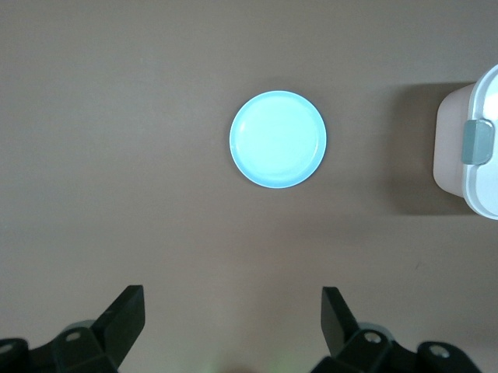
<question>What move do the gripper fingers need, in their own frame, to reach the box at (476, 179)? Use cm. Reply in plain English.</question>
<answer>To get to the box at (476, 179): 34.3 centimeters right, 5.3 centimeters up and 28.4 centimeters forward.</answer>
